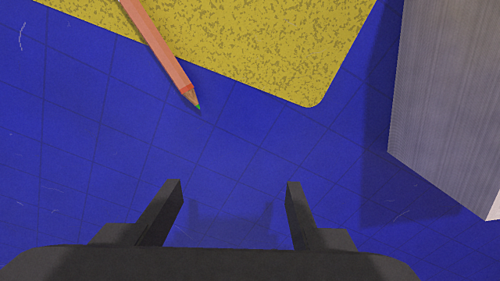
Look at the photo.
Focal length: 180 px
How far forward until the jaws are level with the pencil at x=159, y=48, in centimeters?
approx. 3.5 centimeters
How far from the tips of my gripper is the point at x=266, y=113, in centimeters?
approx. 6.2 centimeters
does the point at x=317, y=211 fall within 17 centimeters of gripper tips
yes
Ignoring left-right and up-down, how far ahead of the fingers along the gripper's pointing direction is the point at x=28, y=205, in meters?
approx. 0.046 meters
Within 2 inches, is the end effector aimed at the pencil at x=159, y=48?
no
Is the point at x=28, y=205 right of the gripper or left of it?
left
